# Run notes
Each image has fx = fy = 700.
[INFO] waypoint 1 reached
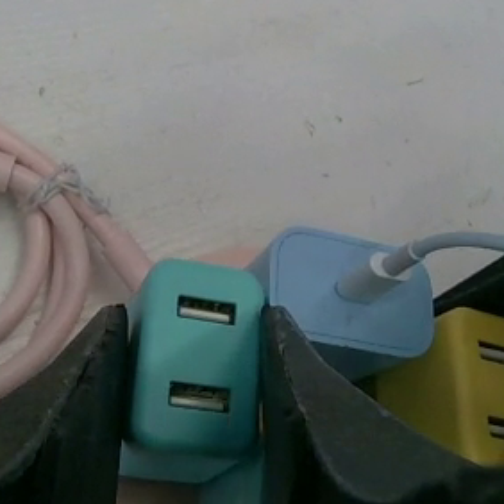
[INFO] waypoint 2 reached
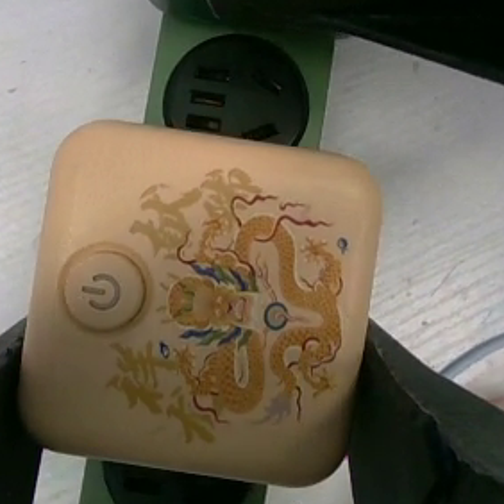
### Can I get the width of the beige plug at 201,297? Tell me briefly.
Maybe 55mm.

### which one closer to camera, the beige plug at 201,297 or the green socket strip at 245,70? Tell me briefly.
The beige plug.

